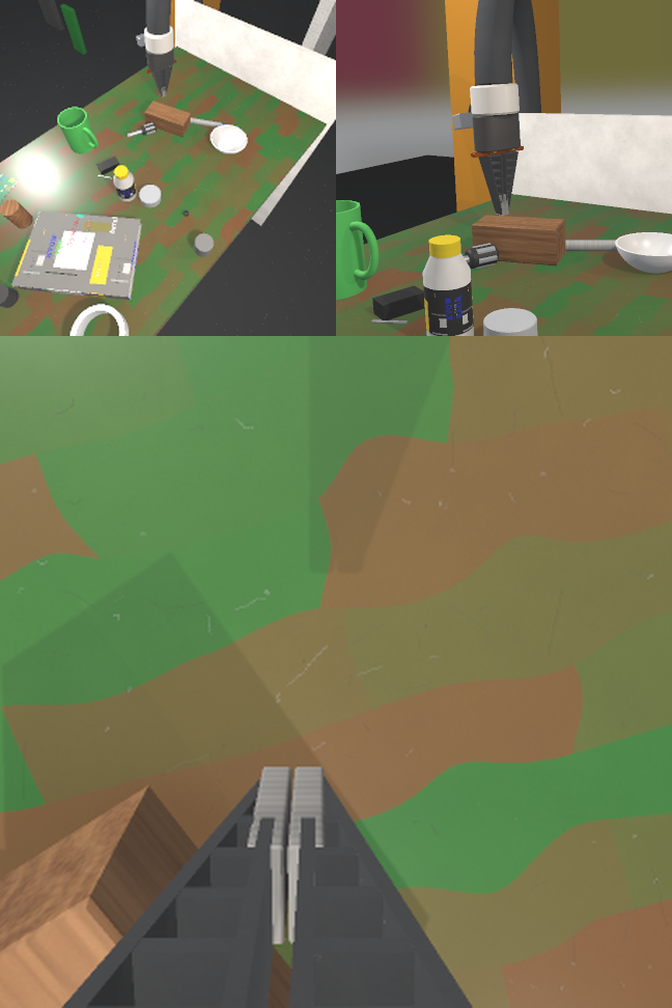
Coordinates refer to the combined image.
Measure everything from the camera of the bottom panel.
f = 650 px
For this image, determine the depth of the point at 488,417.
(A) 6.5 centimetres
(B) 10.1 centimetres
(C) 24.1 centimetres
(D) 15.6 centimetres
(D) 15.6 centimetres

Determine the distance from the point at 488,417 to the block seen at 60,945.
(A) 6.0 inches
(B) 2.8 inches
(A) 6.0 inches

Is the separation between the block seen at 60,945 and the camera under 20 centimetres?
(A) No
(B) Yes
(B) Yes

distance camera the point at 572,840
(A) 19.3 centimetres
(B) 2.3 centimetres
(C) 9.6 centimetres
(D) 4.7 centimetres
(A) 19.3 centimetres

